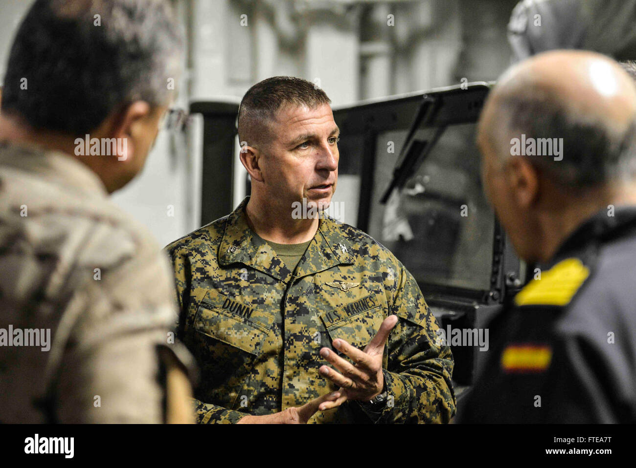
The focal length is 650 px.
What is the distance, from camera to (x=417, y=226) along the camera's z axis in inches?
109

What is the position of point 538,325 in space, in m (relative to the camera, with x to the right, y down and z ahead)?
(0.26, 0.11, 0.75)

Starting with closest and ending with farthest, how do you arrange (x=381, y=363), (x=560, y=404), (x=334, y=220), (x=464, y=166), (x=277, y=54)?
(x=560, y=404) < (x=381, y=363) < (x=334, y=220) < (x=464, y=166) < (x=277, y=54)

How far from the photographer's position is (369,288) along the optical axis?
1.72 m

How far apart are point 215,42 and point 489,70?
2246 millimetres

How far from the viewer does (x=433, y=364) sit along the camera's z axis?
1.70 meters

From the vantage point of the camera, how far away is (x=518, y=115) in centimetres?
85

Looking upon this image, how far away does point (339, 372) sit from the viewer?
1551 millimetres

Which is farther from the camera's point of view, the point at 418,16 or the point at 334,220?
the point at 418,16

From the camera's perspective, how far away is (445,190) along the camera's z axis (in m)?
2.60

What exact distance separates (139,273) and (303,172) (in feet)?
3.42

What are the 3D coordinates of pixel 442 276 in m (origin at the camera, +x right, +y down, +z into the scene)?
(0.50, 0.17, 2.60)

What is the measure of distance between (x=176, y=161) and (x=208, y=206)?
1.64m

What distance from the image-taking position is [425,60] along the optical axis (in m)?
5.35

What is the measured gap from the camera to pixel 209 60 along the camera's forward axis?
515cm

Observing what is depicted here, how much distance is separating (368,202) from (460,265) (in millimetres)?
607

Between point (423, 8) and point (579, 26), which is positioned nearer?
point (579, 26)

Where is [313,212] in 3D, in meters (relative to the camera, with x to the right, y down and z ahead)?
(-0.01, -0.06, 1.74)

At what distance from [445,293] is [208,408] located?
49.9 inches

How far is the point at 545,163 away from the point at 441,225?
5.93ft

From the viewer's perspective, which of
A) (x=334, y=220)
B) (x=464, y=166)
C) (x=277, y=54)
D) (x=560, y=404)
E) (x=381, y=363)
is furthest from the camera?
(x=277, y=54)

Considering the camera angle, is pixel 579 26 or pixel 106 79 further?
pixel 579 26

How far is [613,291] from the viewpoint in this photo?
0.73 m
